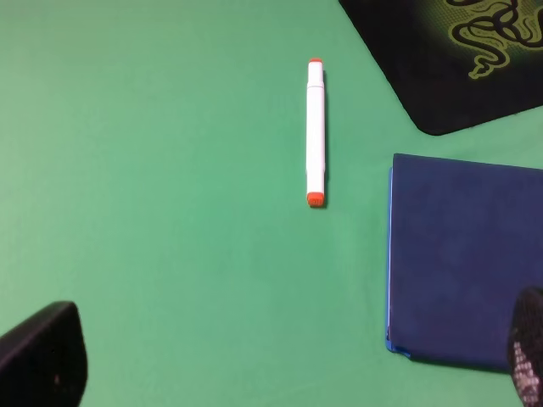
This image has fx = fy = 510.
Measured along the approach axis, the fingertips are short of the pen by 31.9 centimetres.
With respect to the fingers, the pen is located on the right.
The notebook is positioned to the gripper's right.
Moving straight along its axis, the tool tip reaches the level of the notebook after 22.6 centimetres.
